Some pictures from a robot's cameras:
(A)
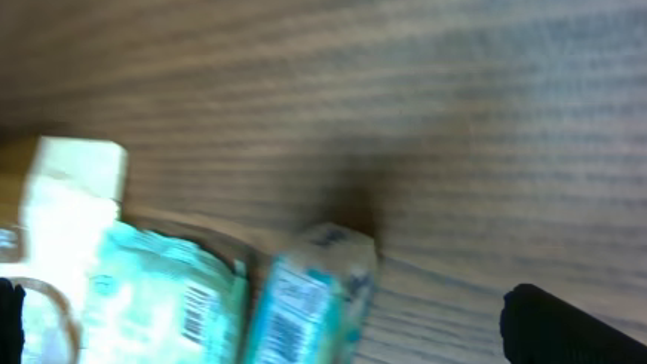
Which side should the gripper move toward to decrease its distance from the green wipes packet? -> Left
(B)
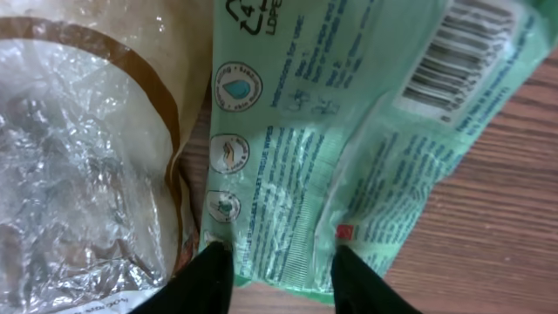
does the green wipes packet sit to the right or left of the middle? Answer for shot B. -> Right
